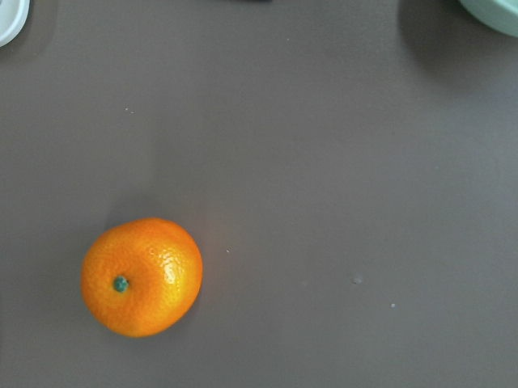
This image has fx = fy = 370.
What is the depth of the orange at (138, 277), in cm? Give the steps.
Physical size ≈ 7.2 cm
Opposite edges: (81, 277), (201, 277)
Apparent size = 201 − 81 = 120 px
Depth = focal length × physical size ÷ apparent size = 370 × 7.2 ÷ 120 = 22.2 cm
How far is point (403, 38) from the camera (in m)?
0.251
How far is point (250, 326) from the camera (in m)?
0.262
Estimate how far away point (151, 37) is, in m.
0.274
